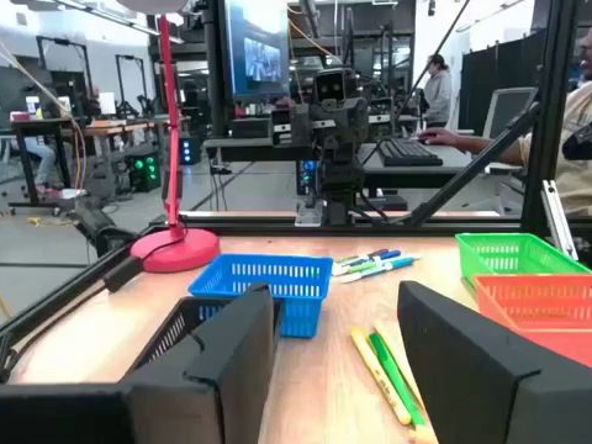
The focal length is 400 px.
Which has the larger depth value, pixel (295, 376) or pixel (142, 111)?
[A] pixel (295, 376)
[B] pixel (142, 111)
[B]
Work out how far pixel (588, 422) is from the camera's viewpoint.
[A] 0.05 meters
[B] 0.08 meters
[A]
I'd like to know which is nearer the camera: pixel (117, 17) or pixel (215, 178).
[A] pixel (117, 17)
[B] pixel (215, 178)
[B]
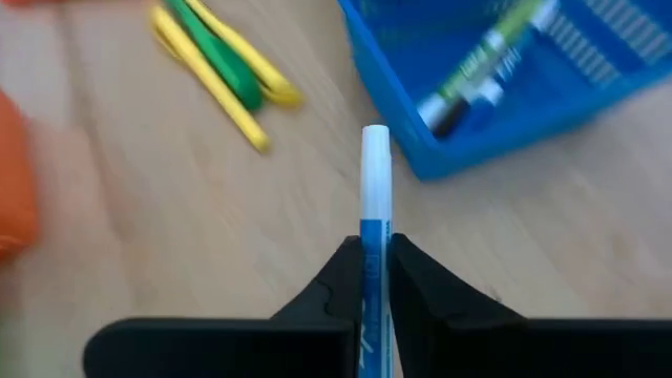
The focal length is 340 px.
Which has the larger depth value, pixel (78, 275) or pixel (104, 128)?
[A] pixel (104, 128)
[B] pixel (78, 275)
[A]
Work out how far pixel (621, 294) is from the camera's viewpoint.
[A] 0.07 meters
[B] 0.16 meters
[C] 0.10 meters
[B]
